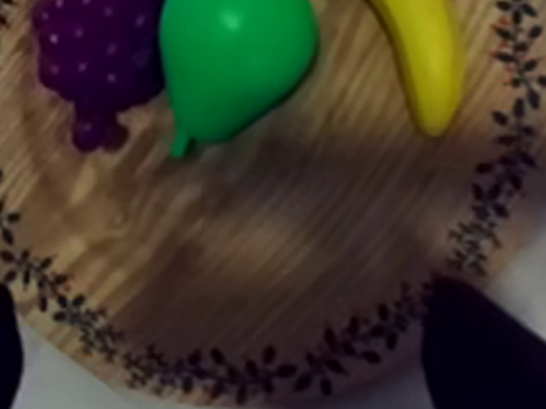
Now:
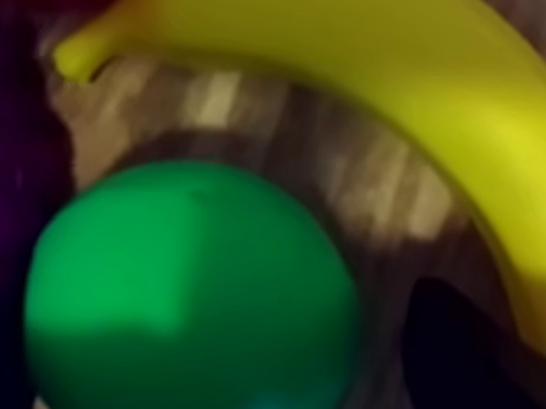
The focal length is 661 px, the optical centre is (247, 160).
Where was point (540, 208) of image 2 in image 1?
[408, 0]
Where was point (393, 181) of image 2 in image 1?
[348, 12]
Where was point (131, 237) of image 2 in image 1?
out of view
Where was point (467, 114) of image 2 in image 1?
out of view
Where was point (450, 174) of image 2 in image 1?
out of view
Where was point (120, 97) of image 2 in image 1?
out of view
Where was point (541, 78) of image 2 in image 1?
out of view
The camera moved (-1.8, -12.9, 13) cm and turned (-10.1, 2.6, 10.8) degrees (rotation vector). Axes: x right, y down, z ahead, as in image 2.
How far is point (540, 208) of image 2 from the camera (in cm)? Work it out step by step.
In image 1: (408, 0)
Lens distortion: too large to triangulate
Depth ≈ 11.5 cm
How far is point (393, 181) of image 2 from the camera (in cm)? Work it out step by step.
In image 1: (348, 12)
Lens distortion: small
Without the rotation = (348, 12) rotated by (10.1, -2.6, -10.8) degrees = (280, -130)
Shift in y = -130 - 181 = -311 px
Pixels from centre = -130 - 160 = -290 px
Depth = (focal length * move down - pixels from centre * move ahead) / shift = (661 * (-12.9) - (-290) * 13) / (-311) = (-8526.9 - (-3770)) / (-311) = -4756.9 / (-311) = 15.3 cm
